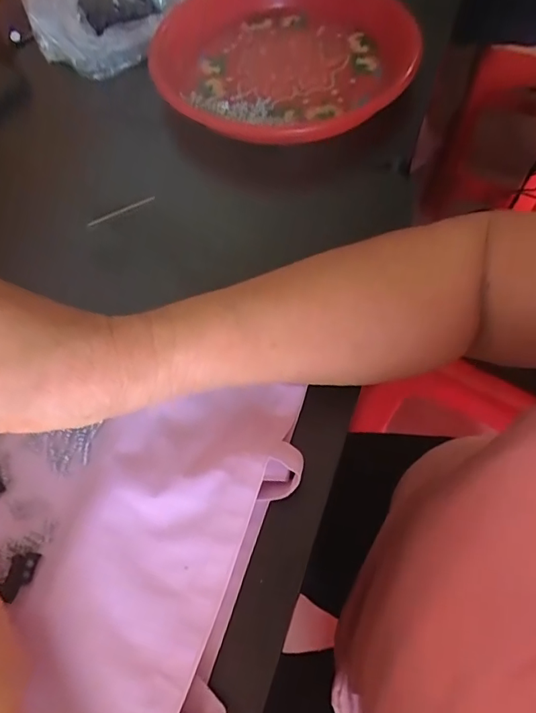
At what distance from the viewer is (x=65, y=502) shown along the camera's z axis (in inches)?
11.87

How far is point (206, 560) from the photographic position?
266mm

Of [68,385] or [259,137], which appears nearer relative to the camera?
[68,385]

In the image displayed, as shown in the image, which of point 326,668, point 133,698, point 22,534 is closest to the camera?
point 133,698

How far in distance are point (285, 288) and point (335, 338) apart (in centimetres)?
3.8

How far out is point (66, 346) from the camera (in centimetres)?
21.2

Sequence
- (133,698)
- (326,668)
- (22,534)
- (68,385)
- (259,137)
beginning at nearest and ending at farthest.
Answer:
1. (68,385)
2. (133,698)
3. (22,534)
4. (259,137)
5. (326,668)

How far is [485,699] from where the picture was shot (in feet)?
0.70

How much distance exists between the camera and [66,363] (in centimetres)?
21.0

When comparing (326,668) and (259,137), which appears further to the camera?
(326,668)

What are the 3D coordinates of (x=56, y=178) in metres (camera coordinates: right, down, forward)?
(-0.233, -0.195, 0.573)

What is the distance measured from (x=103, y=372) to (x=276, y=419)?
0.396ft

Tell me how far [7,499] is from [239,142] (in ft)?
1.05

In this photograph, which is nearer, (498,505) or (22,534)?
(498,505)

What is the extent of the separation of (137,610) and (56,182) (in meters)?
0.48

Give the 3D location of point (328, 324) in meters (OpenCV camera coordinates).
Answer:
(0.033, -0.017, 0.272)

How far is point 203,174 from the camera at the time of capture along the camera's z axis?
0.49m

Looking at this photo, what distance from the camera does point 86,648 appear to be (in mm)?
248

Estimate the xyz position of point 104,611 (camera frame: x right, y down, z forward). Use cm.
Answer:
(-8.3, 13.0, 25.7)

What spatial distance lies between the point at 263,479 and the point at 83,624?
0.12 m

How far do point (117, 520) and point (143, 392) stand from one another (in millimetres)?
93

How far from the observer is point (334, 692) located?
0.38m

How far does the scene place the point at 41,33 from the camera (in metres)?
0.45
